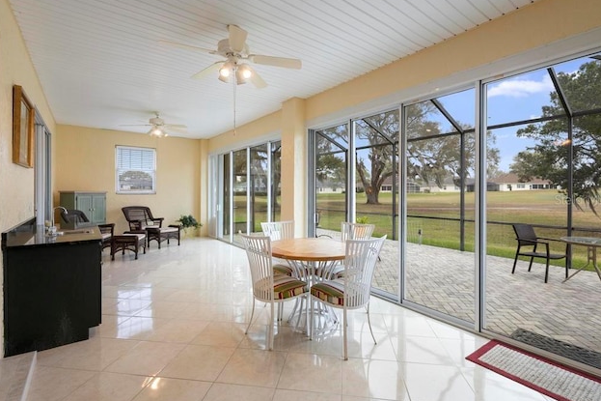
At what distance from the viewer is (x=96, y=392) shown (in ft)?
6.73

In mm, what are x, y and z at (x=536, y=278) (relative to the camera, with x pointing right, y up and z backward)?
(2357, -778, -3038)

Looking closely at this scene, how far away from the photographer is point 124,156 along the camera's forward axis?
314 inches

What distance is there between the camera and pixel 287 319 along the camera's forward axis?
3.27 metres

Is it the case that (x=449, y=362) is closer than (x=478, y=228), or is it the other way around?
(x=449, y=362)

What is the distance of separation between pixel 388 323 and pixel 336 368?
101 centimetres

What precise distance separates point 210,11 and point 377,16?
1.44 m

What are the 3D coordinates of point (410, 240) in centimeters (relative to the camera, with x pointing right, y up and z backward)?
(132, -47, -367)

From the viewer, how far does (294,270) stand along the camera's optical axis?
332 cm

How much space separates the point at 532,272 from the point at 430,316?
42.4 inches

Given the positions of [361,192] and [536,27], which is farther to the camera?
[361,192]

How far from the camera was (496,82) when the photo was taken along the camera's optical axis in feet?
9.35

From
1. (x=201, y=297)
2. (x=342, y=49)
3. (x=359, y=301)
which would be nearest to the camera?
(x=359, y=301)

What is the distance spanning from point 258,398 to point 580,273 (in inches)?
112

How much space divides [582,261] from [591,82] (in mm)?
1462

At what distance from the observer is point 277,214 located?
6247 millimetres

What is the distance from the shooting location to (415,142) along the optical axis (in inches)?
145

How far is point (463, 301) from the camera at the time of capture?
3.39 meters

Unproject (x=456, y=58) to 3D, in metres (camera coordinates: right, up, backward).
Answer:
(1.54, 1.40, -3.00)

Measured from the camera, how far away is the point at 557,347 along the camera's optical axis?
8.26 ft

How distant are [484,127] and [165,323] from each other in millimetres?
3696

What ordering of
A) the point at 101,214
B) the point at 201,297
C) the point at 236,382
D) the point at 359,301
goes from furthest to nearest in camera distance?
the point at 101,214 → the point at 201,297 → the point at 359,301 → the point at 236,382
